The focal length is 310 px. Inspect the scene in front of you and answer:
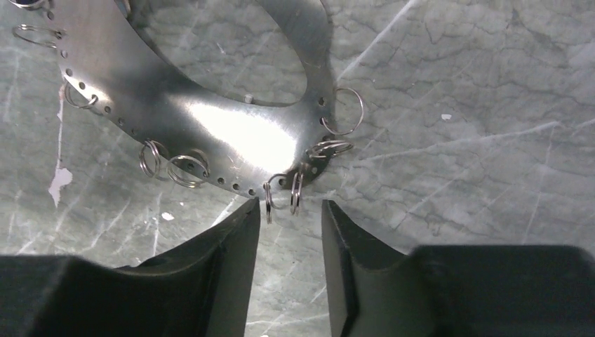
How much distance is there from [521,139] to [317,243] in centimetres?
11.5

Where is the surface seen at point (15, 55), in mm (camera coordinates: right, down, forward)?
(-176, -68, 185)

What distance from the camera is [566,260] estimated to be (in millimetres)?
33

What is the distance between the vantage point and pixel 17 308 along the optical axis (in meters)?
0.030

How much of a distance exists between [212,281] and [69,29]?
16.8cm

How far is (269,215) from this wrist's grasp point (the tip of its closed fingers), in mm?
32

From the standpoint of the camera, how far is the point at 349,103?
15.1 centimetres

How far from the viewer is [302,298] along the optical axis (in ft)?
0.624

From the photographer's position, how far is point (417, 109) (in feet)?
0.476

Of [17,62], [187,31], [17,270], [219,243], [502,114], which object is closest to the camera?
[17,270]

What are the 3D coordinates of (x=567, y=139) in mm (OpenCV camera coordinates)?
(119, -12, 135)

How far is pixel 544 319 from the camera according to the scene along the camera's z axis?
0.029 metres

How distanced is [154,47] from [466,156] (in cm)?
17.1

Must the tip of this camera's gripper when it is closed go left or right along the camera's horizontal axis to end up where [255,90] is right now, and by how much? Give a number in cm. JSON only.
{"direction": "left", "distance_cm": 1.9}

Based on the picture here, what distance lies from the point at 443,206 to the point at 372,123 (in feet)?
0.183

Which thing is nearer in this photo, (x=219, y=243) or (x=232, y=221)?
(x=219, y=243)

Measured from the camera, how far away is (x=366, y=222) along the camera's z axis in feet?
0.548

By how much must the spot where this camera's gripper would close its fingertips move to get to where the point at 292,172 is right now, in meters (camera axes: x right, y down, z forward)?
(0.000, -0.016, 0.017)

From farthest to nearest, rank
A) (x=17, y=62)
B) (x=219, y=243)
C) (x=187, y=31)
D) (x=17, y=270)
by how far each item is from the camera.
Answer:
(x=17, y=62) → (x=187, y=31) → (x=219, y=243) → (x=17, y=270)

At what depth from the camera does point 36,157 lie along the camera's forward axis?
0.204 metres

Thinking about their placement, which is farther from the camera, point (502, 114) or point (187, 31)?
point (187, 31)

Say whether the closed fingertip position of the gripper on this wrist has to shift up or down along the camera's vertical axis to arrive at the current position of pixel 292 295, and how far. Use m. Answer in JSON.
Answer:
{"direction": "down", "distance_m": 0.062}

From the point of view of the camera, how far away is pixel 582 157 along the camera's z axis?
13.6 centimetres

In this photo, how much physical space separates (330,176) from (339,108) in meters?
0.036

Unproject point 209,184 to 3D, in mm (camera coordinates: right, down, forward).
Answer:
(-56, 11, 182)

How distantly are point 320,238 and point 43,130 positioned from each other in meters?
0.192

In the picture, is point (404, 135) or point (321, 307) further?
point (321, 307)
